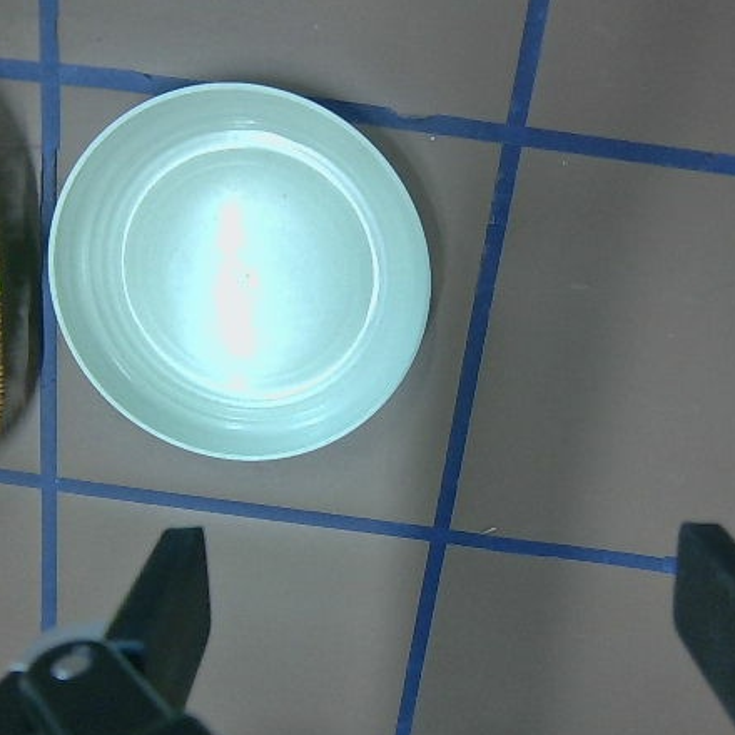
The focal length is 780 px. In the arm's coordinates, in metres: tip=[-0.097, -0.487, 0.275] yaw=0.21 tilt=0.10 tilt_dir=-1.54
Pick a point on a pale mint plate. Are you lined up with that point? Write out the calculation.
Pale mint plate: pixel (239, 263)
Going straight down, the gripper lands at: (424, 281)
Gap right in the picture ≈ -0.098 m
Gap up in the picture ≈ 0.008 m
Picture right, in the arm's axes = (cos(yaw), sin(yaw)) = (cos(0.21), sin(0.21)) = (0.978, 0.208)
Picture up, in the arm's axes = (-sin(yaw), cos(yaw)) = (-0.208, 0.978)
Move = gap right × picture right + gap up × picture up = -0.098 × (0.978, 0.208) + 0.008 × (-0.208, 0.978) = (-0.098, -0.013) m
Target = tip + move = (-0.097, -0.487) + (-0.098, -0.013) = (-0.195, -0.500) m
Length of the move = √((-0.098)² + (-0.013)²) = 0.099 m
Lined up (within 0.02 m)? 0.099 ≥ 0.02, so no
